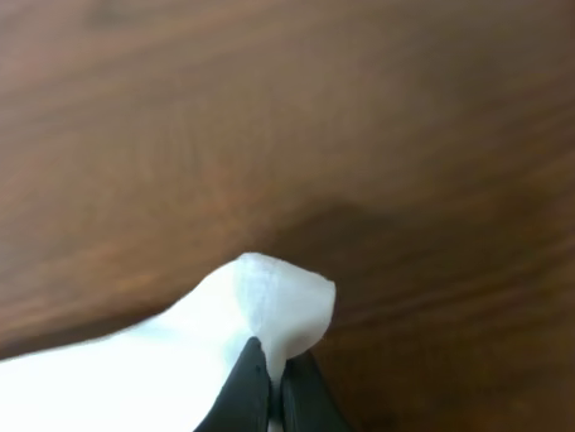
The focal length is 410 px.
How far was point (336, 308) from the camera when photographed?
12.6cm

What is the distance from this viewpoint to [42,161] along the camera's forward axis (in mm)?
183

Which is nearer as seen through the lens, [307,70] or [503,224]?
[503,224]

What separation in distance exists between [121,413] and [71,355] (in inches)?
1.16

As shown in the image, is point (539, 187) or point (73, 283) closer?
point (539, 187)

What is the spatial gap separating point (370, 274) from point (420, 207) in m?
0.026

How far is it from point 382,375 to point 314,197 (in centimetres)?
6.0

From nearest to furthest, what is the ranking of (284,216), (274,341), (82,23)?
(274,341)
(284,216)
(82,23)

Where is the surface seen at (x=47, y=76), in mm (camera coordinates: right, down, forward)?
(-120, -70, 200)

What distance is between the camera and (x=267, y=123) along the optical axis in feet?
0.513

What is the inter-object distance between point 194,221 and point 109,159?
0.053 metres

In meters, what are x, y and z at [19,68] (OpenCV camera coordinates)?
(-0.139, -0.076, 0.208)

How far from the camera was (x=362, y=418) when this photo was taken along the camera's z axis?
4.48 inches

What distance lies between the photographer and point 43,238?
0.554ft

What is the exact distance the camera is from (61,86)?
195mm

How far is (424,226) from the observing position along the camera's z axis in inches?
4.99

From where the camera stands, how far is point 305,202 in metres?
0.141

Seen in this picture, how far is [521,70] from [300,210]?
0.085m

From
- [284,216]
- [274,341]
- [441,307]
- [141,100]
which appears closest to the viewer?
[274,341]

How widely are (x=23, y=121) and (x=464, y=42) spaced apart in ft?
0.647

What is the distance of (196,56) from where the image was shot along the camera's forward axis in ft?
0.580

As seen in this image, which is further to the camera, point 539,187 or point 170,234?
point 170,234

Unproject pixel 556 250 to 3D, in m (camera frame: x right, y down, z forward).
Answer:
(0.075, 0.010, 0.115)
